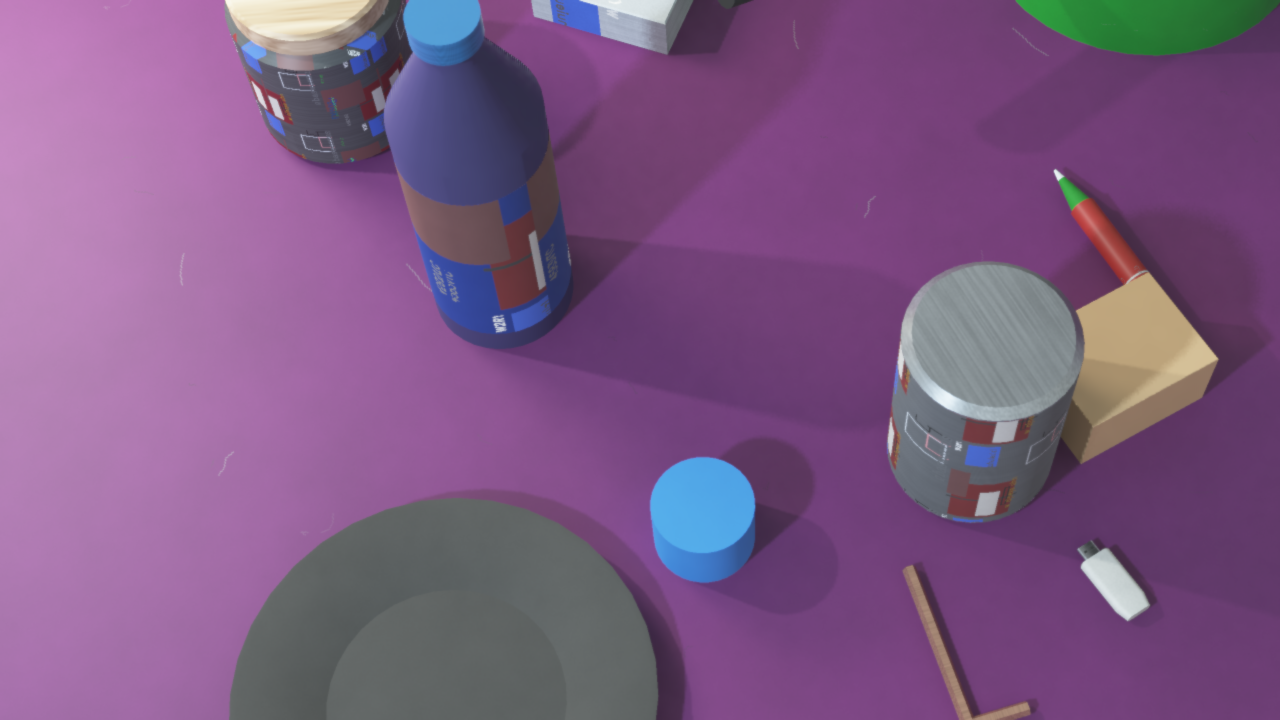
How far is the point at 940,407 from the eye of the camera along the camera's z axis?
0.80 m

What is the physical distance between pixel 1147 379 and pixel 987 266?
0.11m

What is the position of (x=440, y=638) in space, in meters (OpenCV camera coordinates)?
(-0.087, 0.122, 0.866)

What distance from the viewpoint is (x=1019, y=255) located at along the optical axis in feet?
3.10

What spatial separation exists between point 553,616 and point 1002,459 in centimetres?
20.6

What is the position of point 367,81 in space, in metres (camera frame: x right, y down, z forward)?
(-0.129, -0.132, 0.937)

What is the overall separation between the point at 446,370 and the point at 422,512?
8.0 cm

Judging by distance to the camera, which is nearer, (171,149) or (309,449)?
(309,449)

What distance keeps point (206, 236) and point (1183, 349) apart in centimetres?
46.8

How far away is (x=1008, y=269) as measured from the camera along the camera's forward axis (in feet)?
2.68

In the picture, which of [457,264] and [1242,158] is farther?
[1242,158]

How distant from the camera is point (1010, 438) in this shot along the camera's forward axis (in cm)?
80.3

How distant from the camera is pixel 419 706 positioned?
2.794 ft

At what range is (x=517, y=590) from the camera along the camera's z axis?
2.859 feet

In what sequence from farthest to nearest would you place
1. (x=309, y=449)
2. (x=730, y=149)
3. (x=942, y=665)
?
(x=730, y=149) > (x=309, y=449) > (x=942, y=665)

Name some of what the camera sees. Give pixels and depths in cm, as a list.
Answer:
- plug (1113, 581): 85.8 cm
- can (982, 390): 79.0 cm

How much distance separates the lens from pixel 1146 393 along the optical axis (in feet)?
2.84

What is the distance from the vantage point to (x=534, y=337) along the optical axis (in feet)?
3.07
